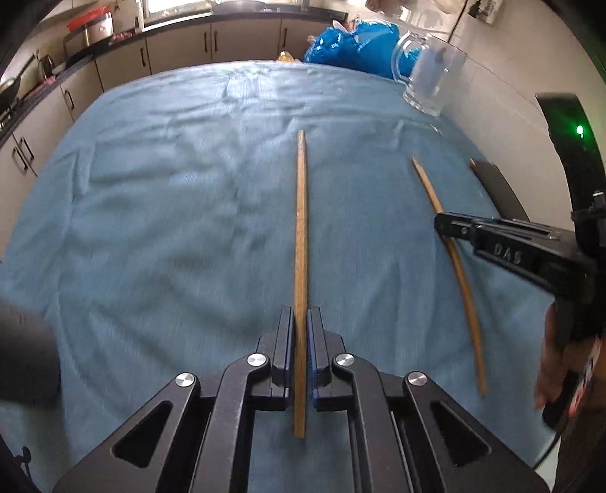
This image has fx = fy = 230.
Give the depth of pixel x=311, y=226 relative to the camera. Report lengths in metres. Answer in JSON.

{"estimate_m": 0.160}

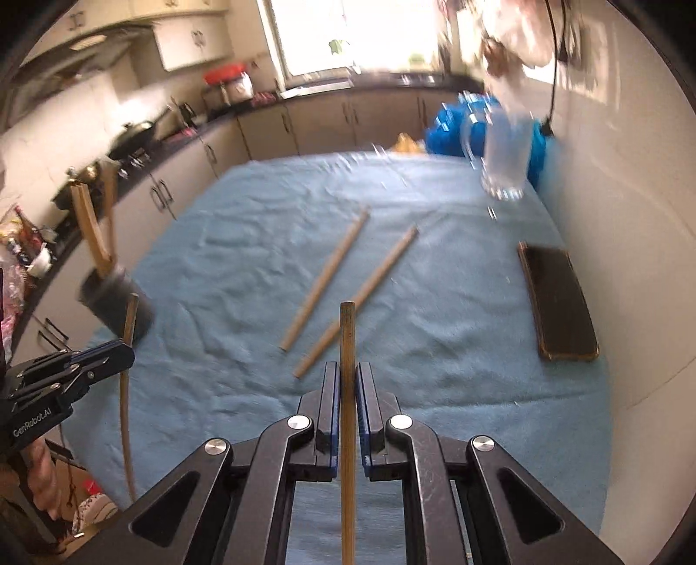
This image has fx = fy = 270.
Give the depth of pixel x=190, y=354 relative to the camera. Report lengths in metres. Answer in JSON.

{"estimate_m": 0.262}

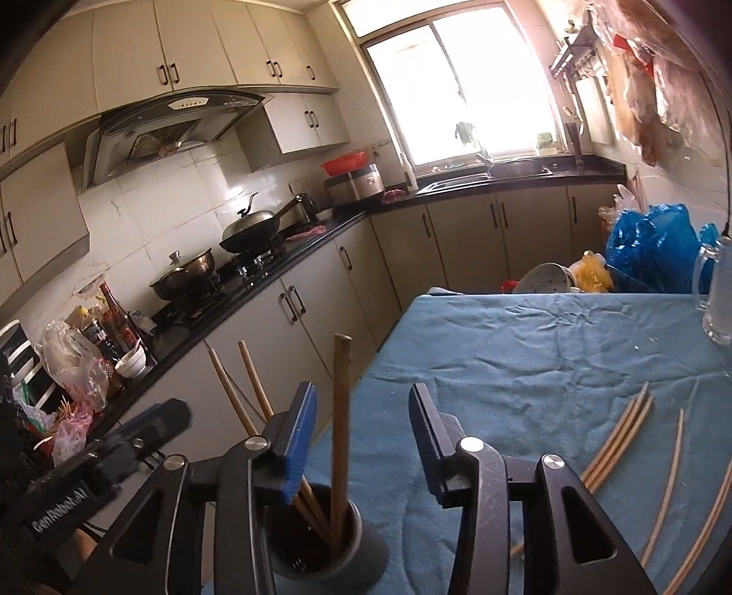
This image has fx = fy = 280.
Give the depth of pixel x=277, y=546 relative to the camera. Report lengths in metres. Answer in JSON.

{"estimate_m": 0.144}

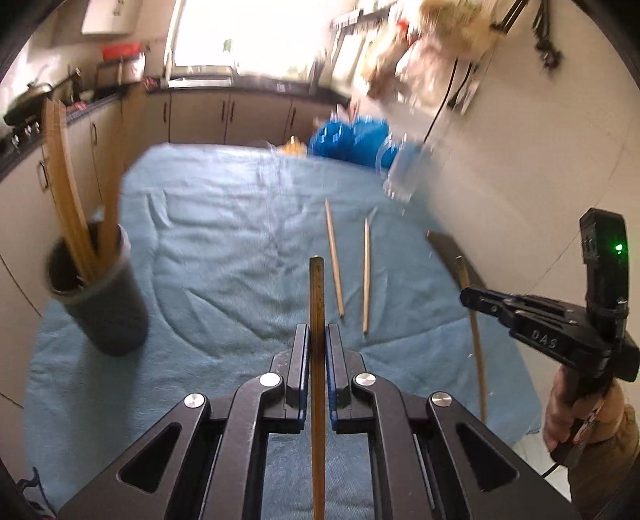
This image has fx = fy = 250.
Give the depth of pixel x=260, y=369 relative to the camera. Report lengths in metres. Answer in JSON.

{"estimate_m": 0.208}

